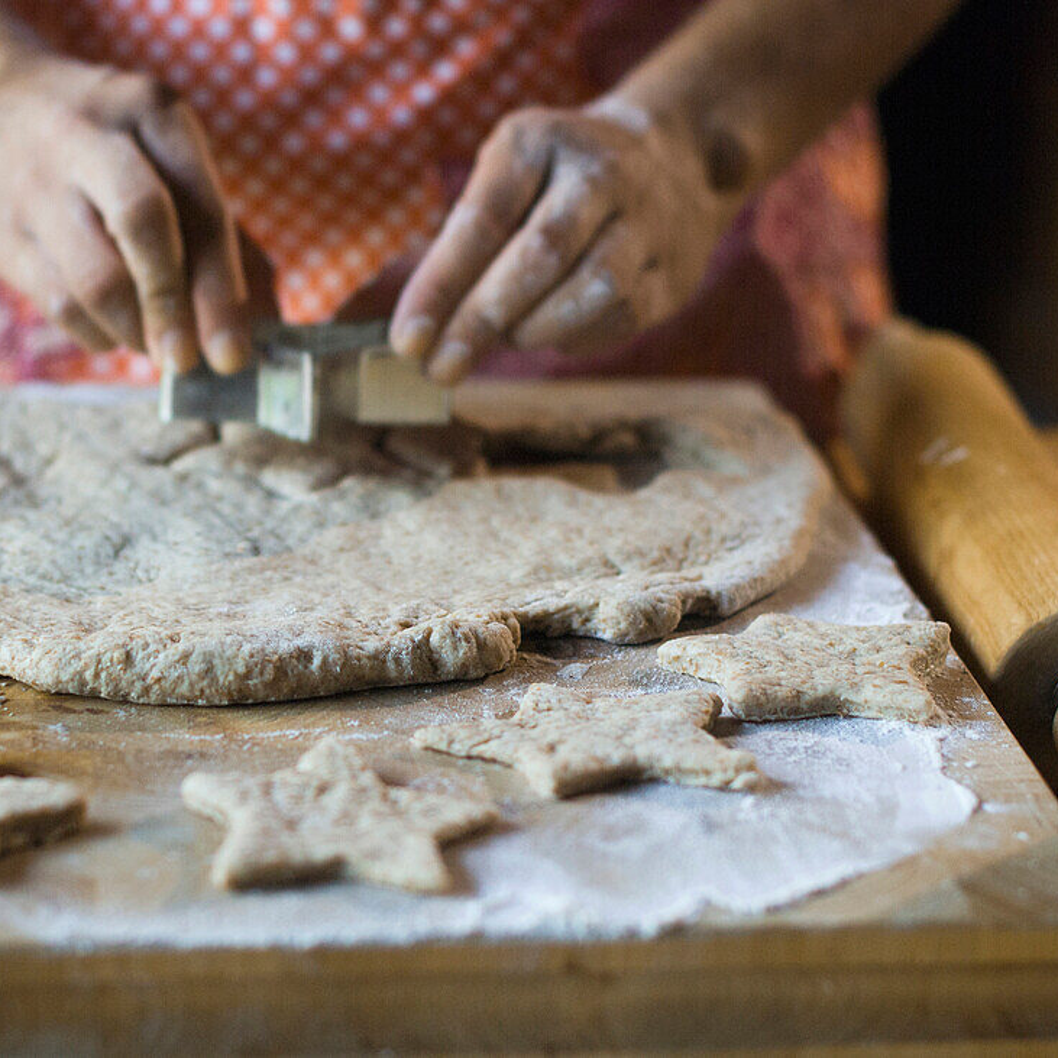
range to the spot at (650, 203) (inches)	31.6
measured depth of the rolled out dough (inches)	28.2
the star-shaped dough cutout at pixel (601, 741) z-depth (inches)	22.9
